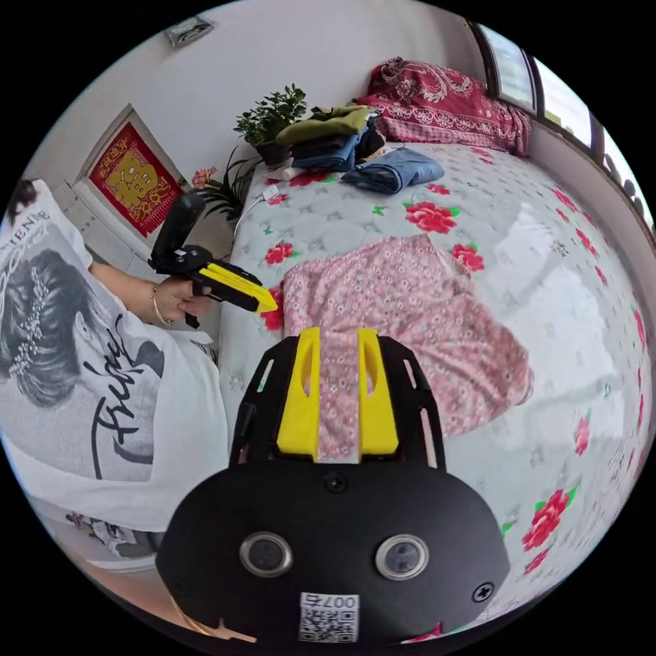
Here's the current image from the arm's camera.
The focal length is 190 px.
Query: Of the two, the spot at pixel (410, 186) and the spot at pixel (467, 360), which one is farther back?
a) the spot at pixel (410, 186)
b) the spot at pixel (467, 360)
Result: a)
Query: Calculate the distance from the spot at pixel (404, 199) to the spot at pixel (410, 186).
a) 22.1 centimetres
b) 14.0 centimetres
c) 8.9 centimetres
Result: c)
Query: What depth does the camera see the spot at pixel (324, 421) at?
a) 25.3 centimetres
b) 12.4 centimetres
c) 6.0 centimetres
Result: a)
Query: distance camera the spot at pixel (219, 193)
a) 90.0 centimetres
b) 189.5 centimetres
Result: a)
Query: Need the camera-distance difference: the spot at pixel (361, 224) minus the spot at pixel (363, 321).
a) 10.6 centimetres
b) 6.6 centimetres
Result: a)
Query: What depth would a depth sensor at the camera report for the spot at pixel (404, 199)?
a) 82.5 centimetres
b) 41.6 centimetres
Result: b)
